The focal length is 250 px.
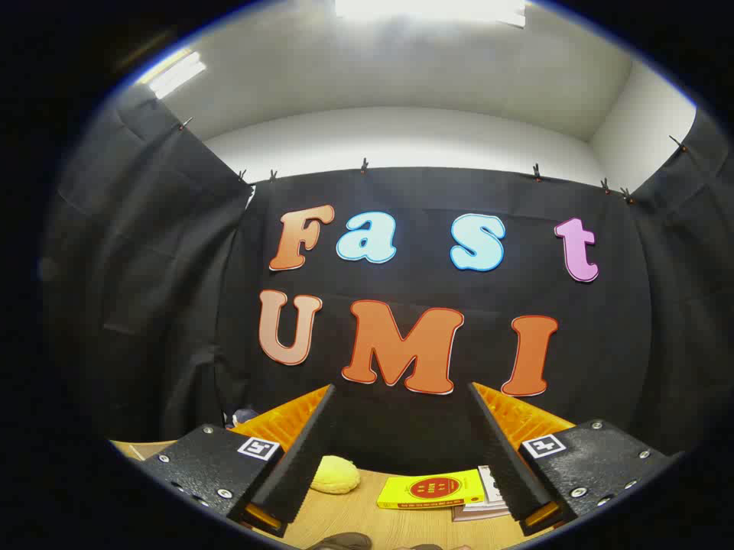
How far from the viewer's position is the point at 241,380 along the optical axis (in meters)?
0.972

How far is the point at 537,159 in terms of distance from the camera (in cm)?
149.5

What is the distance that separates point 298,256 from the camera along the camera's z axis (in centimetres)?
107.9

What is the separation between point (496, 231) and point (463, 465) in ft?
3.294

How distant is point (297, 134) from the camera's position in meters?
2.175

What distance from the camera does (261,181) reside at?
148.6cm

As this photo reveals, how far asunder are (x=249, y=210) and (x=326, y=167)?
1.815 feet

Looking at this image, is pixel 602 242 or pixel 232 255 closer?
pixel 602 242

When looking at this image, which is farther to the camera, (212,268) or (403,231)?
(212,268)

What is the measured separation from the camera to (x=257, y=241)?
48.60 inches

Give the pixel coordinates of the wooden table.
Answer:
[352,520]

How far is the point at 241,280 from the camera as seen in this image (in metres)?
1.146

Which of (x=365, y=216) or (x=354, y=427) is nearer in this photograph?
(x=354, y=427)

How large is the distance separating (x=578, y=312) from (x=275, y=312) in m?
1.180

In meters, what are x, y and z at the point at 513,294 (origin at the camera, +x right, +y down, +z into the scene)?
(0.491, 0.073, 0.742)

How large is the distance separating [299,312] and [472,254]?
0.704 metres

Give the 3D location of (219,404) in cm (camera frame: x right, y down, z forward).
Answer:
(-74.1, 68.3, 89.2)

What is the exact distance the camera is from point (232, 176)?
4.311ft
